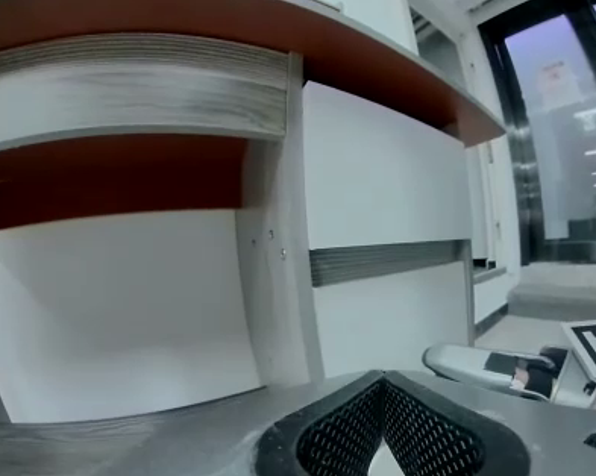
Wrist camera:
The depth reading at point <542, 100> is nine hundred eighty-four millimetres.
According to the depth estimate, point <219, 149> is three hundred fourteen millimetres from the camera.
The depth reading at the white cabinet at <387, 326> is one hundred sixty-seven millimetres.
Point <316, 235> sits one hundred forty-three millimetres from the camera.
